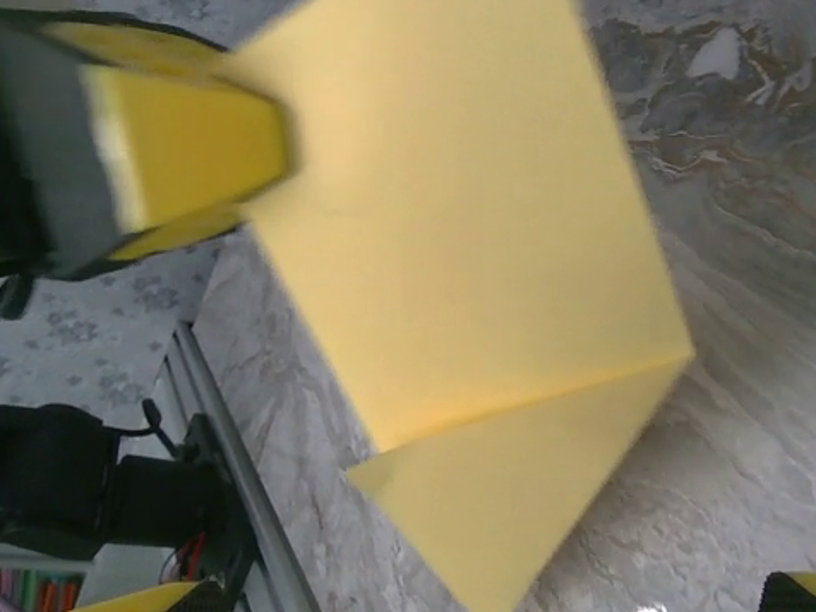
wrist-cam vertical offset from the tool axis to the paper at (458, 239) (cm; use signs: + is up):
3
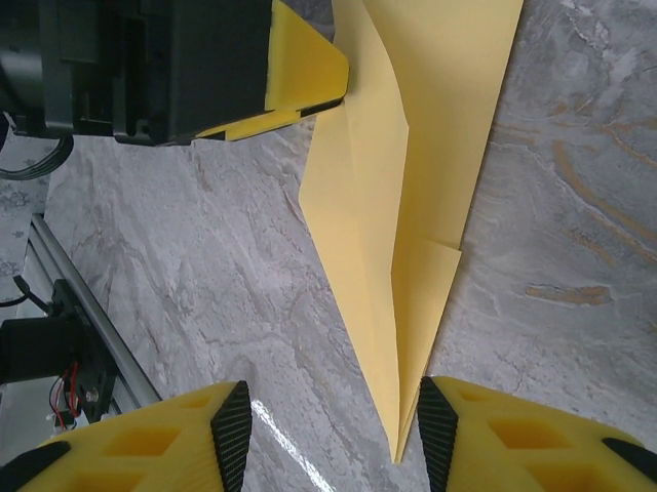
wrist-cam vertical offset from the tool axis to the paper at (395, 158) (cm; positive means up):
4
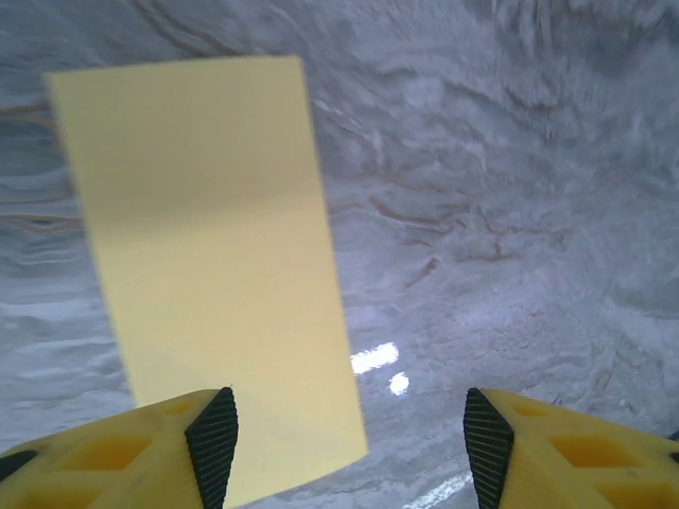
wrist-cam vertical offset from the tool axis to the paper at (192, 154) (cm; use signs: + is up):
4
